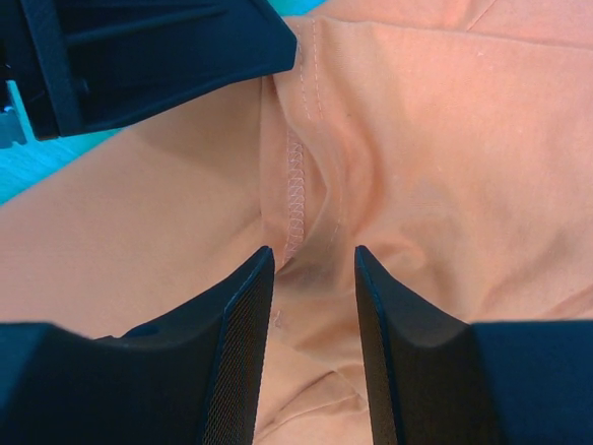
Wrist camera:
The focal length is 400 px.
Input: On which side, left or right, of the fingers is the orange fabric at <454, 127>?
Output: right
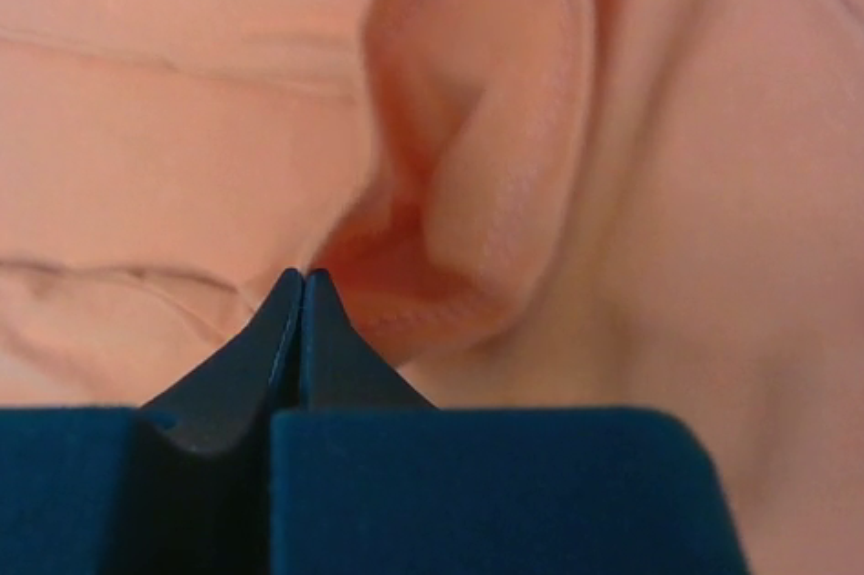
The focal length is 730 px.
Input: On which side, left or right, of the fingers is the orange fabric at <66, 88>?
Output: left
